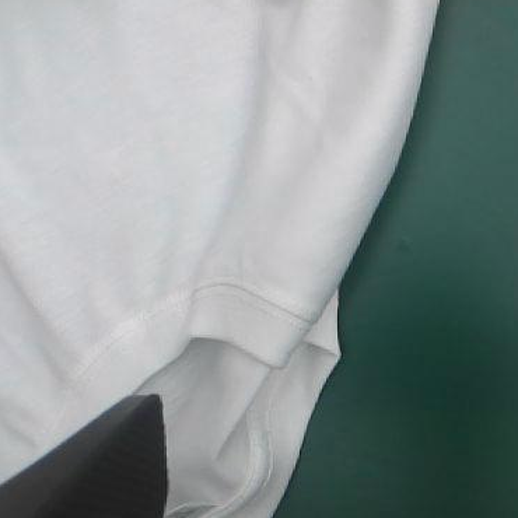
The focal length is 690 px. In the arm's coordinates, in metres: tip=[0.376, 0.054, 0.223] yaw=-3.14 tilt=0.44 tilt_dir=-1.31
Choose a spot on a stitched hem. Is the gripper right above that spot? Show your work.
Stitched hem: at (245, 305)
Spot straight below the gripper: (401, 373)
Gap right in the picture ≈ -0.059 m
Gap up in the picture ≈ 0.025 m
Picture right, in the arm's axes = (cos(yaw), sin(yaw)) = (cos(-3.14), sin(-3.14)) = (-1.000, -0.002)
Picture up, in the arm's axes = (-sin(yaw), cos(yaw)) = (0.002, -1.000)
Move = gap right × picture right + gap up × picture up = -0.059 × (-1.000, -0.002) + 0.025 × (0.002, -1.000) = (0.059, -0.025) m
Target = tip + move = (0.376, 0.054) + (0.059, -0.025) = (0.435, 0.029) m
Length of the move = √(0.059² + (-0.025)²) = 0.064 m
Lined up (within 0.02 m)? 0.064 ≥ 0.02, so no
